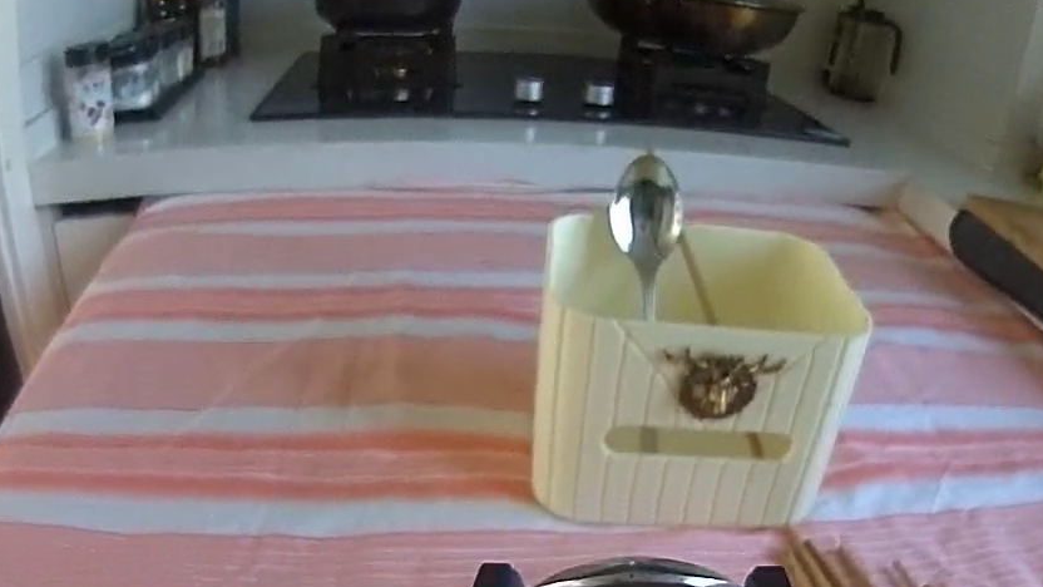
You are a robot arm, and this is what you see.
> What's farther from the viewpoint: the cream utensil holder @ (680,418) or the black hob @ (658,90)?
the black hob
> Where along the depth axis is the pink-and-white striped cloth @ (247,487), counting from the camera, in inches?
15.3in
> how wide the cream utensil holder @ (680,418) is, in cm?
15.5cm
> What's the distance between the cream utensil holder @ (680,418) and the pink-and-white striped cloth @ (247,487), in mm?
238mm
